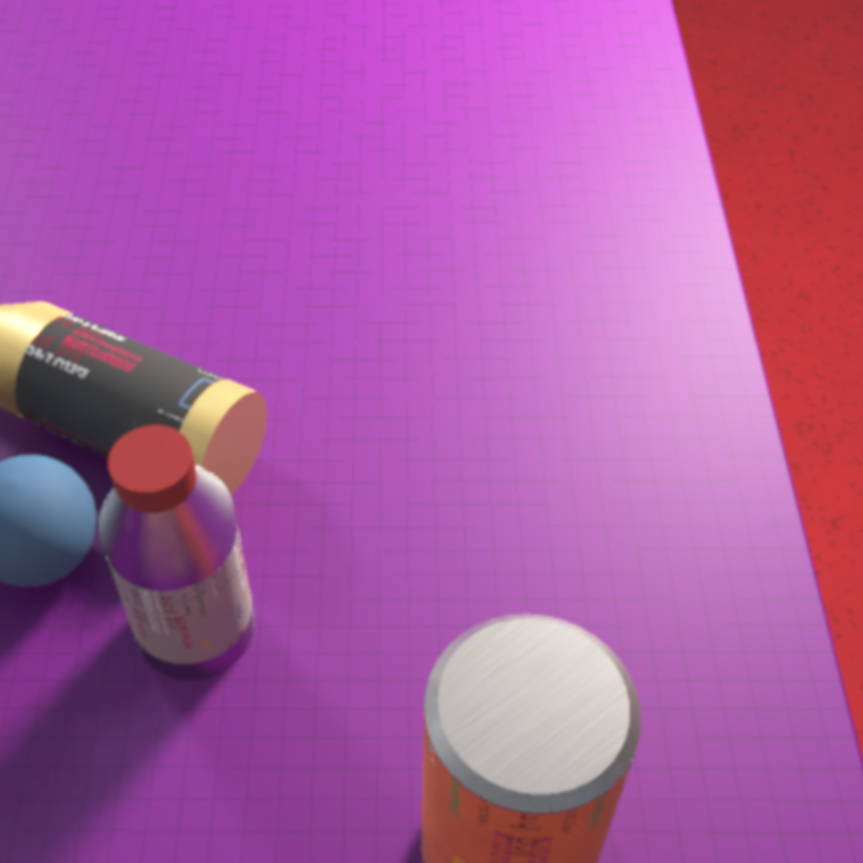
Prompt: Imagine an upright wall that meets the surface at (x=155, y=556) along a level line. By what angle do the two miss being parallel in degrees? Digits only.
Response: 28

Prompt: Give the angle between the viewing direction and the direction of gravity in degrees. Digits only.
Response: 39

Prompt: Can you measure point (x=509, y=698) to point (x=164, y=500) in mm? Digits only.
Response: 142

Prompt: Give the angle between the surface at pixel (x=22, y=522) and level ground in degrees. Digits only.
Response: 38

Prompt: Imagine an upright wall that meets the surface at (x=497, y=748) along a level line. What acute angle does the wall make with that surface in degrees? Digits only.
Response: 90

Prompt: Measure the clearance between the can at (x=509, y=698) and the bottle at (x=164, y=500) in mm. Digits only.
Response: 102

